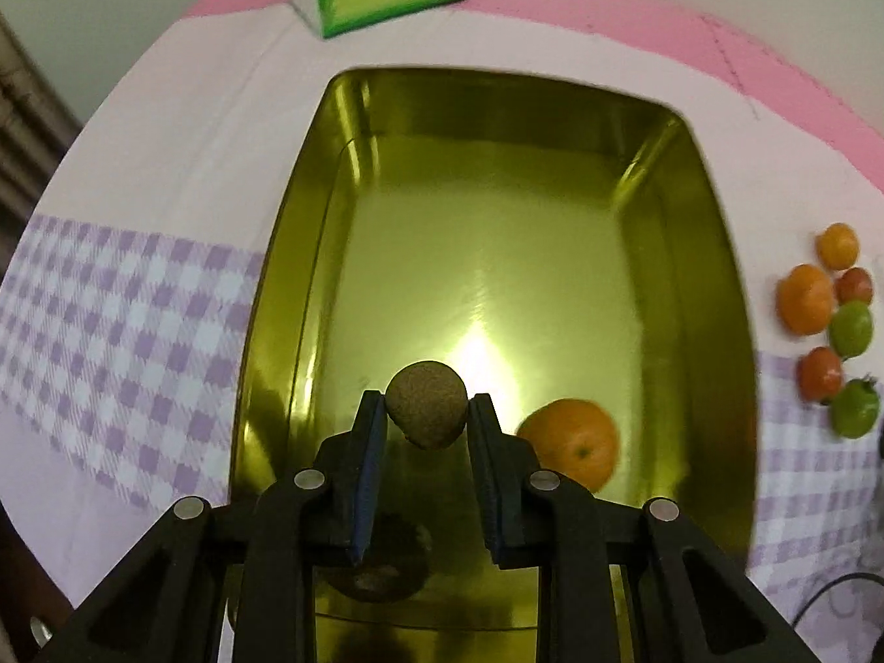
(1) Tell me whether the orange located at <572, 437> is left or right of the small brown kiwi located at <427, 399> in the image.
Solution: Right.
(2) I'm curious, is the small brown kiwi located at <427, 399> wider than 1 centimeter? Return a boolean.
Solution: True
